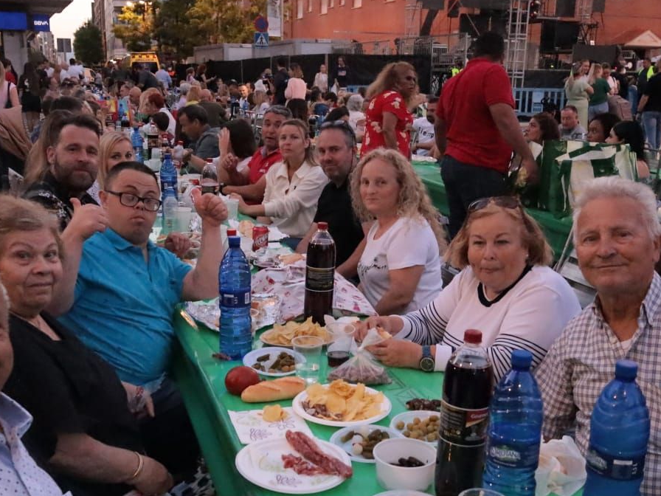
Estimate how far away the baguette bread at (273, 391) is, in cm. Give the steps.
Endpoints: (240, 395), (306, 385)
Real size ≈ 21.8 cm
Size in the image = √((306 − 240)² + (395 − 385)²) = 67 px
Focal length ≈ 720 px
Distance from the camera = focal length × real size / size in the image = 720 × 21.8 / 67 = 234.3 cm
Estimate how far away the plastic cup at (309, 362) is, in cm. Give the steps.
Endpoints: (306, 335), (316, 382)
Real size ≈ 17.9 cm
Size in the image = √((316 − 306)² + (382 − 335)²) = 48 px
Distance from the camera = focal length × real size / size in the image = 720 × 17.9 / 48 = 268.5 cm
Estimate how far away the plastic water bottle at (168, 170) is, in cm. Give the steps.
Endpoints: (171, 153), (174, 192)
Real size ≈ 33.2 cm
Size in the image = √((174 − 171)² + (192 − 153)²) = 39 px
Distance from the camera = focal length × real size / size in the image = 720 × 33.2 / 39 = 612.9 cm
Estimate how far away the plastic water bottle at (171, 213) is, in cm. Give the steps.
Endpoints: (170, 187), (169, 234)
Real size ≈ 33.7 cm
Size in the image = √((170 − 169)² + (234 − 187)²) = 47 px
Distance from the camera = focal length × real size / size in the image = 720 × 33.7 / 47 = 516.3 cm
